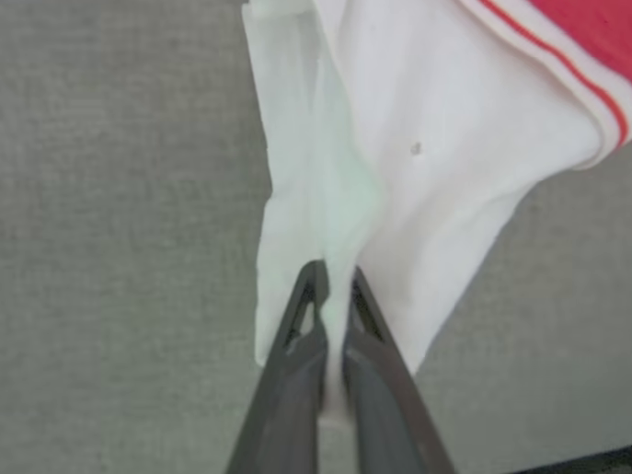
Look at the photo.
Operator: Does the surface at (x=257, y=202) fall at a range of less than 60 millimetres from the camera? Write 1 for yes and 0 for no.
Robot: 0
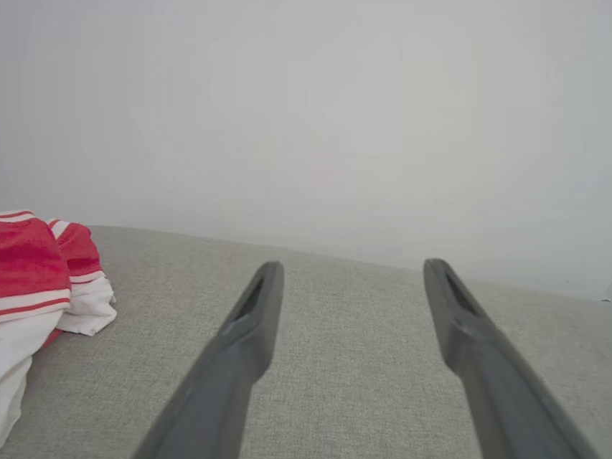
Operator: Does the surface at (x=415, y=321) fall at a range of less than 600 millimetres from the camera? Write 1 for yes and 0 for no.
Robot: 1
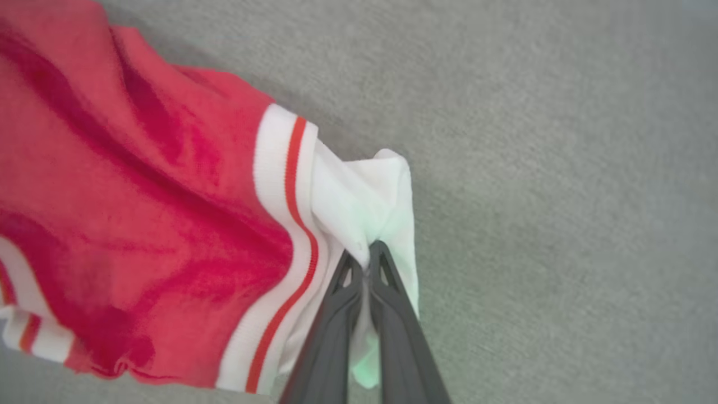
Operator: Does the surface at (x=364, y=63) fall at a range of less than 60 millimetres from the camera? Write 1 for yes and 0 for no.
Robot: 0
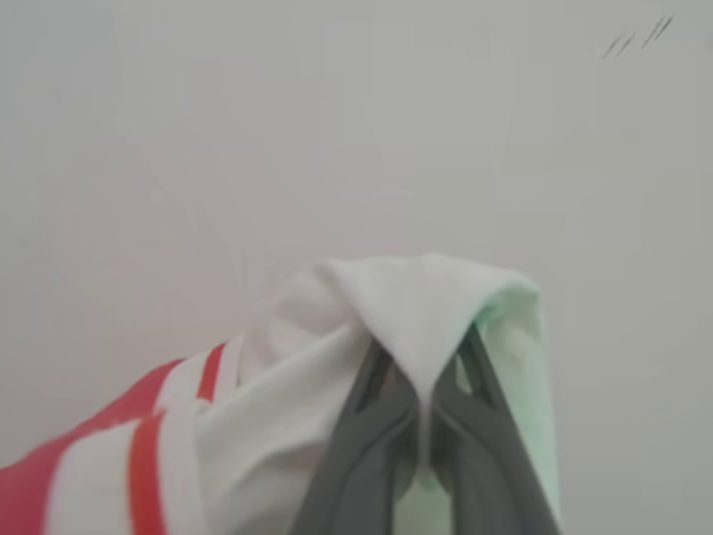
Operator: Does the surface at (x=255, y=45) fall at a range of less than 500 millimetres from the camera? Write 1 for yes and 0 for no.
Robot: 1
